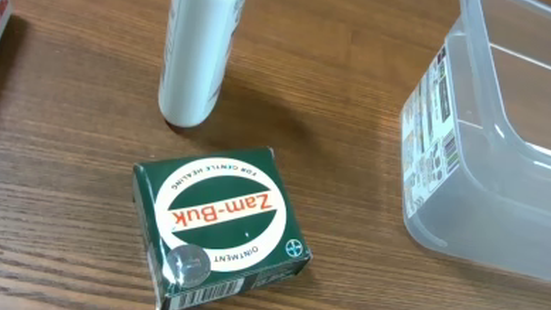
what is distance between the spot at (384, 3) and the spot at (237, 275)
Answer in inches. About 11.5 in.
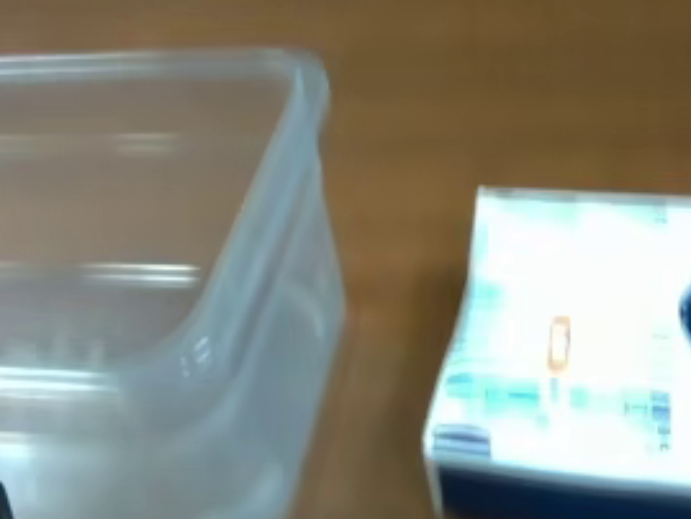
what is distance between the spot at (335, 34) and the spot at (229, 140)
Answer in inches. About 8.0 in.
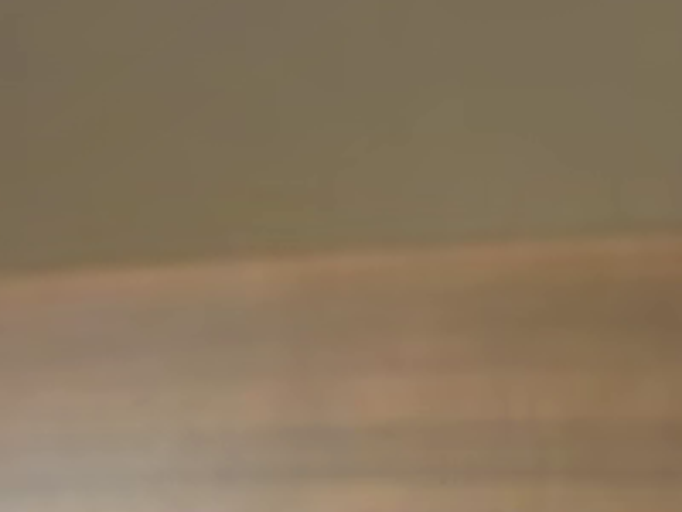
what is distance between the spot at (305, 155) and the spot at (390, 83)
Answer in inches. About 3.7 in.
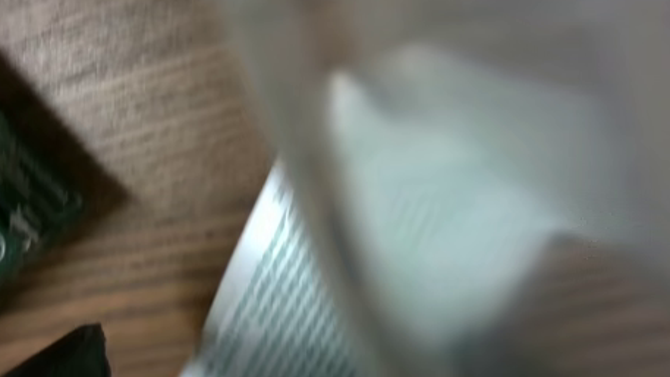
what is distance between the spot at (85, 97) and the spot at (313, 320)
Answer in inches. About 3.1 in.
